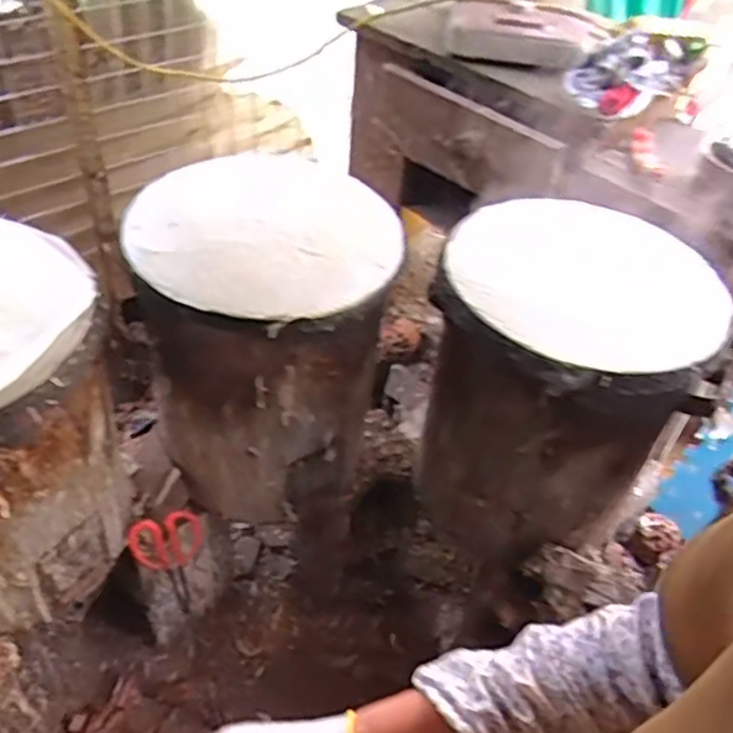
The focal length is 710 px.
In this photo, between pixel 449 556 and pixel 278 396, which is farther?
pixel 449 556

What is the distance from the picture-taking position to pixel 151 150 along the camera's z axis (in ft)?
5.273

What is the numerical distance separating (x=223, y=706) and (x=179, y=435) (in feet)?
1.971

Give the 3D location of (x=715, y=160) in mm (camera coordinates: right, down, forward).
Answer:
(544, -323, 1122)

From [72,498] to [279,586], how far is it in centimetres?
68.6

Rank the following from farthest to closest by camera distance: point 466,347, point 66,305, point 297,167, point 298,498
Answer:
point 298,498 → point 297,167 → point 466,347 → point 66,305

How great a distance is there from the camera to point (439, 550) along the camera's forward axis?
5.286ft

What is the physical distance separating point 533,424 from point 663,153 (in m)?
0.698

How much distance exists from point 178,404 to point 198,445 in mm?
94

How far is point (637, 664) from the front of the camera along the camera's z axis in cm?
43.0

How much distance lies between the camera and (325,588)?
5.044ft

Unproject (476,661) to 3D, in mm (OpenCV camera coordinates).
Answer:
(73, 195, 470)

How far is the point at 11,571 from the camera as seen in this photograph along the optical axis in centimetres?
91.5

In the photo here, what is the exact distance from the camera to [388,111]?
1.318 meters

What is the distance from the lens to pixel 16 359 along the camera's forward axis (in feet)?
2.456

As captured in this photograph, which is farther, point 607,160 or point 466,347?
point 607,160

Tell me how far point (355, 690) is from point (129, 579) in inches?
19.96

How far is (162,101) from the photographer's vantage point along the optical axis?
152.3 centimetres

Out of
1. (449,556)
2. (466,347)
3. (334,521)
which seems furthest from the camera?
(449,556)

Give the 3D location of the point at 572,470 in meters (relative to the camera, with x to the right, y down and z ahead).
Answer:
(0.283, 0.142, 0.978)

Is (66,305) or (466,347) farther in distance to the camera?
(466,347)

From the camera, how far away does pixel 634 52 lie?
1.227 meters

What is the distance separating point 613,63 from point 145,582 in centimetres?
119.8
